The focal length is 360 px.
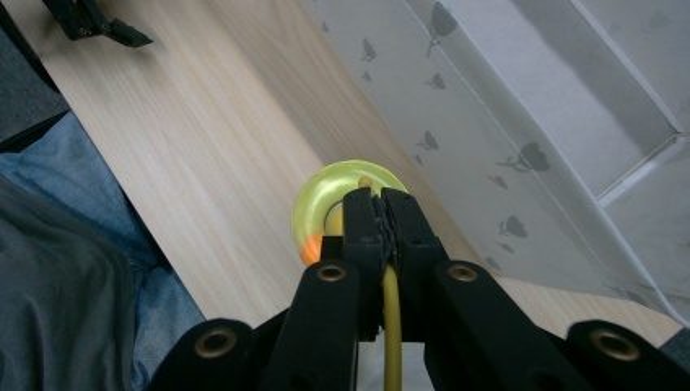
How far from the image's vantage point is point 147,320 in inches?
14.85

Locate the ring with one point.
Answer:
(319, 199)

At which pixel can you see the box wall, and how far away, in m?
[519,123], 0.197 m

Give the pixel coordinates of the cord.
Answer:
(391,325)

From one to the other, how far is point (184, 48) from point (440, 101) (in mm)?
306

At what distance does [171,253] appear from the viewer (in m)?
0.367

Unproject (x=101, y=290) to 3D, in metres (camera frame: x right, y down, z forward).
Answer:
(-0.247, 0.097, 0.357)

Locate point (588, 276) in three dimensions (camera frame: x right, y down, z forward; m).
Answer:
(0.155, 0.051, 0.223)

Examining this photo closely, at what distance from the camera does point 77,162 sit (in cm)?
39.0

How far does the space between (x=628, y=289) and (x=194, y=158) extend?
1.253 ft

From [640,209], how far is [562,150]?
0.311 ft

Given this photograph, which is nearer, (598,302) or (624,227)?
(624,227)

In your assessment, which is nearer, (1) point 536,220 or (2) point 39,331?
(1) point 536,220

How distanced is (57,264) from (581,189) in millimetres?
429

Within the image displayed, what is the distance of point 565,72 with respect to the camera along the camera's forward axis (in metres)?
0.400

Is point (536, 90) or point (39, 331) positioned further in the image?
point (536, 90)

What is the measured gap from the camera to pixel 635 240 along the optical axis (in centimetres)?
28.8

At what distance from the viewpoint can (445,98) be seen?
9.59 inches

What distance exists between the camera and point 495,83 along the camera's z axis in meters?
0.196

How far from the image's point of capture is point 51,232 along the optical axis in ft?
1.213
